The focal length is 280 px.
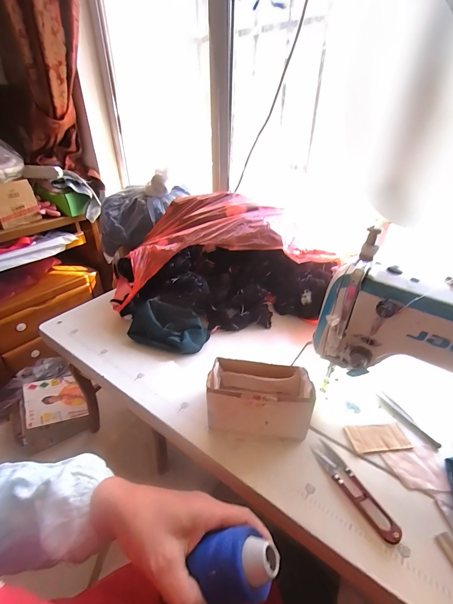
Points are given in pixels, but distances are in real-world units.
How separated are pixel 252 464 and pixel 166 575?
152mm

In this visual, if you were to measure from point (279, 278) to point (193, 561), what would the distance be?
53.7cm

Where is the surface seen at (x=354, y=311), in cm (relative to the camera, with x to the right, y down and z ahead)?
(15.3, 1.2, 33.9)

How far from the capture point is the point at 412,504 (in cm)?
32.3

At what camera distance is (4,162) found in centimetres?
113.3

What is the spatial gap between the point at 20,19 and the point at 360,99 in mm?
1155

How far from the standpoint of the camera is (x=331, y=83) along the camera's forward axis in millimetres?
941

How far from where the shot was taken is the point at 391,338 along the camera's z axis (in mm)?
324

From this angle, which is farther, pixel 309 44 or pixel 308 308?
pixel 309 44

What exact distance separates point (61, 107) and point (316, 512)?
4.767 feet

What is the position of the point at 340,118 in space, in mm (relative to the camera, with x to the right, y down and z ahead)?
(419, -677, 1047)

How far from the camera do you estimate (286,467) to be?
13.84 inches

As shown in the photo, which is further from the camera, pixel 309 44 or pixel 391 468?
pixel 309 44

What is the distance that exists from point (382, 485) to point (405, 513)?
31mm

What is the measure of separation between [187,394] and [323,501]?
0.23 m

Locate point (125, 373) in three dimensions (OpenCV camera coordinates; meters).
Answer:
(-0.172, 0.122, 0.484)

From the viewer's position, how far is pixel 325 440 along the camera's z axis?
383 millimetres

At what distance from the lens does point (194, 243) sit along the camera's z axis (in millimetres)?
621

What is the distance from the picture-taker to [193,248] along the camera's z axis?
620mm

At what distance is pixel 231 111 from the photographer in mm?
985

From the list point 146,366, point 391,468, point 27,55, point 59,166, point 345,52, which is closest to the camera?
point 391,468

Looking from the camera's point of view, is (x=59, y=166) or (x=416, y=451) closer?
(x=416, y=451)

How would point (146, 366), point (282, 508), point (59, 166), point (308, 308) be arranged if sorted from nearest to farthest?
point (282, 508), point (146, 366), point (308, 308), point (59, 166)
